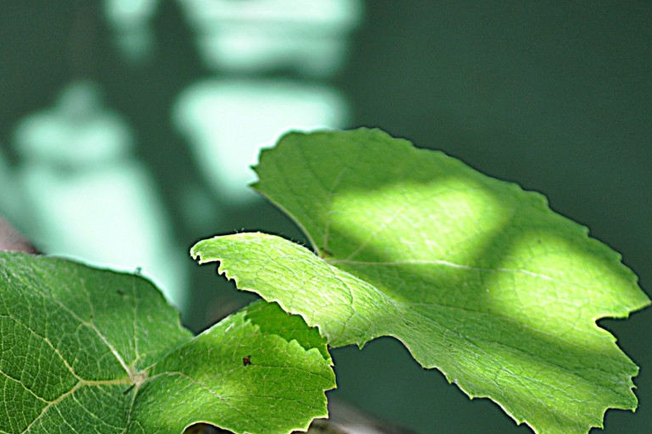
how far away is the green grape leaf seen at column 442, row 274 from the camera in this shot
Report lengths in m. 0.243 m
